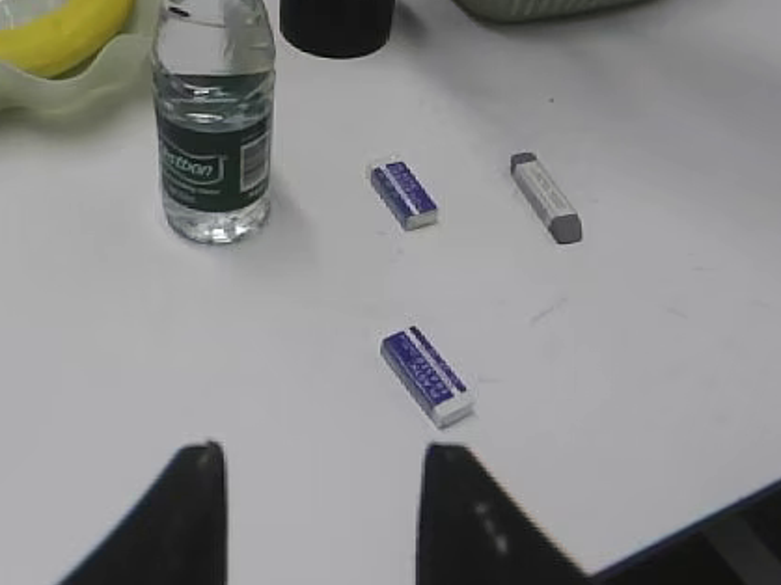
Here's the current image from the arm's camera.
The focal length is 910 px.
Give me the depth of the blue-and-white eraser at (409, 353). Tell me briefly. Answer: Roughly 17.0 inches from the viewpoint.
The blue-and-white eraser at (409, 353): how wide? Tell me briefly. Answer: roughly 0.9 inches
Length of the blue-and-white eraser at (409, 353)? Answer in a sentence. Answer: I make the blue-and-white eraser at (409, 353) about 2.0 inches.
